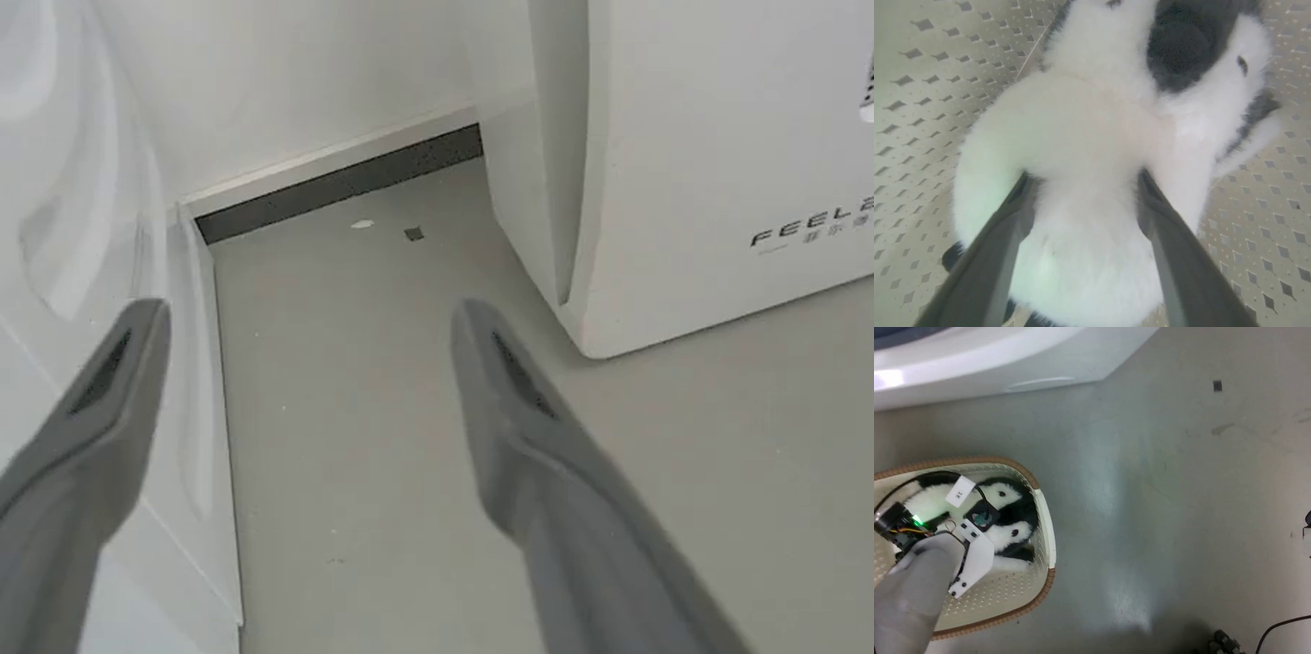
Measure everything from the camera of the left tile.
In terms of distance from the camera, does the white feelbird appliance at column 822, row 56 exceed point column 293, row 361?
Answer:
No.
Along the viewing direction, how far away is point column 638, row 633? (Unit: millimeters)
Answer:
71 millimeters.
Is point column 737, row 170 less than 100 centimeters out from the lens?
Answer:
Yes.
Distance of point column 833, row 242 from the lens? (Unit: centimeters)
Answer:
56.9 centimeters.
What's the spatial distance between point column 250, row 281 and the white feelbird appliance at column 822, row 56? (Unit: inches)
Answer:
21.3 inches.
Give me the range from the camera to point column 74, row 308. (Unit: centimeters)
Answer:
34.5 centimeters.
